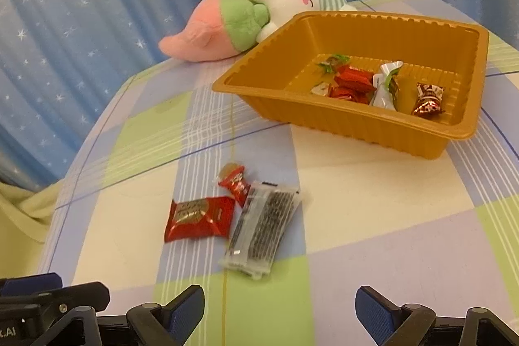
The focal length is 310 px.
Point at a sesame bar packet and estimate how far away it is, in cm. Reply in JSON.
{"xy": [262, 229], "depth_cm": 24.7}
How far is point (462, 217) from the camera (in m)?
0.218
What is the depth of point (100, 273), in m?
0.311
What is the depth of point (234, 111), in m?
0.397
